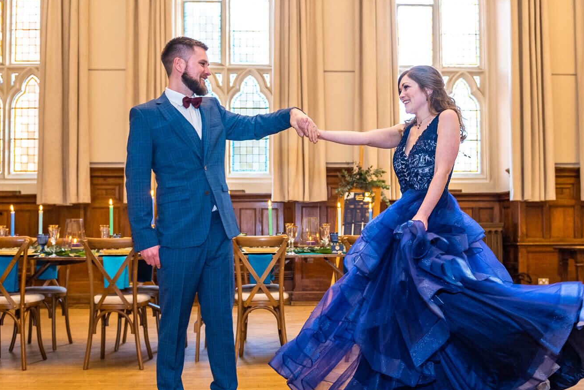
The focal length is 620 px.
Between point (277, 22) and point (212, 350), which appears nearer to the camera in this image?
point (212, 350)

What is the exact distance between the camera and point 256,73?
9.00m

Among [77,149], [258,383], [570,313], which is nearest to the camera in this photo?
[570,313]

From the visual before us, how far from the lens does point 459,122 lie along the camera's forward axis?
2.88 meters

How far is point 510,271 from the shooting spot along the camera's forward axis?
8.28m

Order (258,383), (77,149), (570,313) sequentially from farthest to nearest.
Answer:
(77,149) → (258,383) → (570,313)

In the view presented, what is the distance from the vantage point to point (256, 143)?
8948mm

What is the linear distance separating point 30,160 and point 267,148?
3.38m

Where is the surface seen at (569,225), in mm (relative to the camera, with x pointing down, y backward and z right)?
(413, -8354, 3818)

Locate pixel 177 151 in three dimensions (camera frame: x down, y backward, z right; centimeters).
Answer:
(-20, -280, -52)

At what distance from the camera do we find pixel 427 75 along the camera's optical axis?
293cm

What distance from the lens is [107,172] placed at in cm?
822

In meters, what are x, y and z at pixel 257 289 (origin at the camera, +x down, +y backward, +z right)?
(0.72, -4.68, -0.26)

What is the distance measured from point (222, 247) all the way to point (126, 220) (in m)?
5.53

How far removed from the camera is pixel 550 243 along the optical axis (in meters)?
8.22

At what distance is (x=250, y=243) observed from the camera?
455 centimetres

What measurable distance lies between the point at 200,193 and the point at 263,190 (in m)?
5.91

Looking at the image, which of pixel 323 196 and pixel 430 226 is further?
pixel 323 196

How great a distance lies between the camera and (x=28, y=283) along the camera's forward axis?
5.88m

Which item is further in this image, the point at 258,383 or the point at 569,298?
the point at 258,383

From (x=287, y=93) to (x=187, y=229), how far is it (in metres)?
5.64

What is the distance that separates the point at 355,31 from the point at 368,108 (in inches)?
43.8

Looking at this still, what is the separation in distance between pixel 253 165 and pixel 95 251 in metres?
4.31
